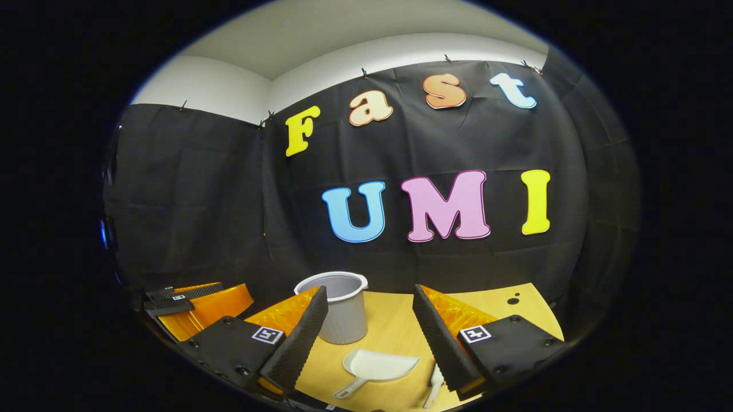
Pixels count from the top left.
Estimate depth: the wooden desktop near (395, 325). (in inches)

The camera is 22 in from the wooden desktop near (395, 325).

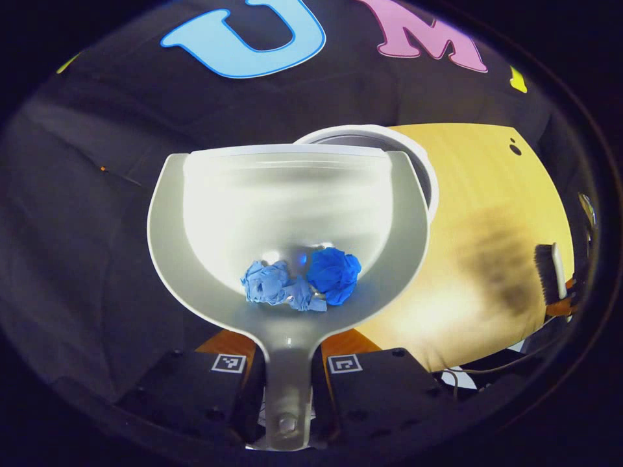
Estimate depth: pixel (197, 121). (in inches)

The camera is 16 in from pixel (197, 121).

